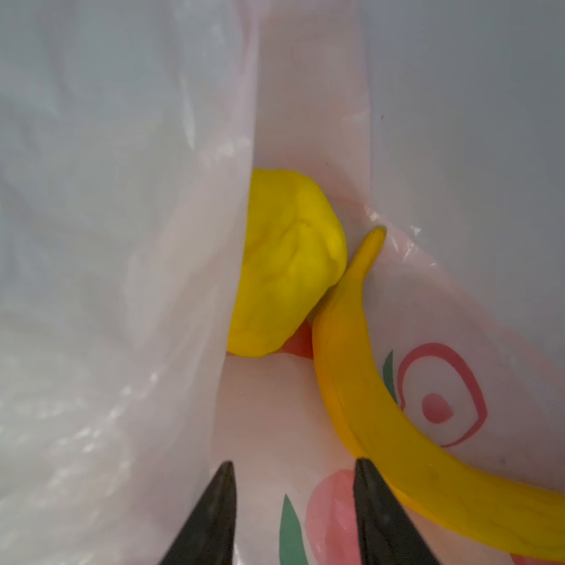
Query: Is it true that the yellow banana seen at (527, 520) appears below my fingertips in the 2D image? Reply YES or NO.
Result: YES.
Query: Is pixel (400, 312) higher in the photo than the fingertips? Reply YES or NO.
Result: YES.
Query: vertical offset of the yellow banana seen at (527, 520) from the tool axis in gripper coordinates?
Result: Down: 7.4 centimeters.
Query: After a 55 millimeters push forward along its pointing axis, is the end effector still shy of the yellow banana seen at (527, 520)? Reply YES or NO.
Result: NO.
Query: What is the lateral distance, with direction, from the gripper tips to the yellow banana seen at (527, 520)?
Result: Right: 11.6 centimeters.
